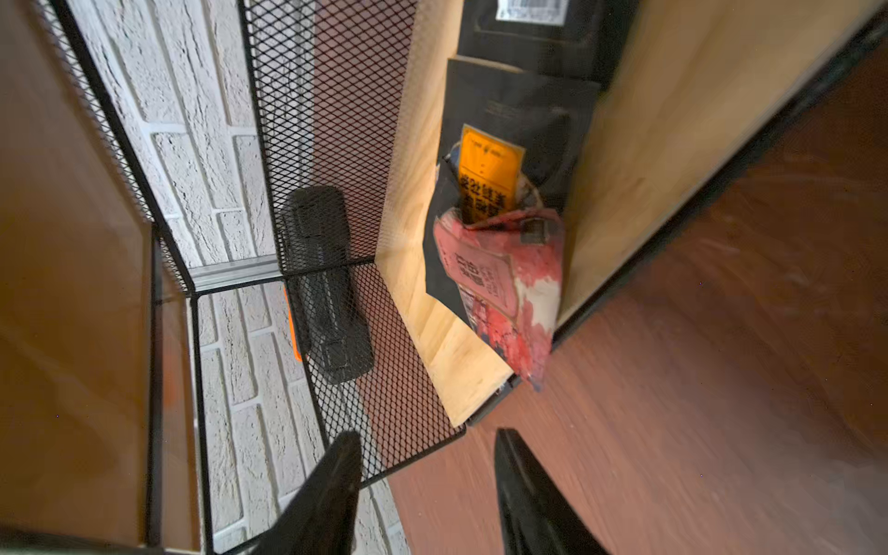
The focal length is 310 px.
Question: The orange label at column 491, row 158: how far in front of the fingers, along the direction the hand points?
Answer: 71 mm

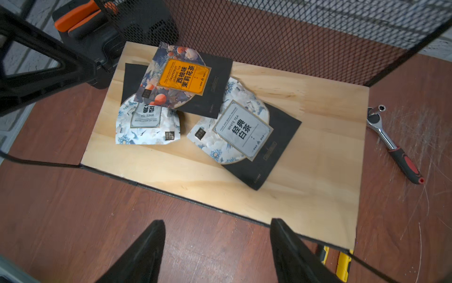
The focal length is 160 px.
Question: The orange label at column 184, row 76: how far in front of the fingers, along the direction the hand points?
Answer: 126 mm

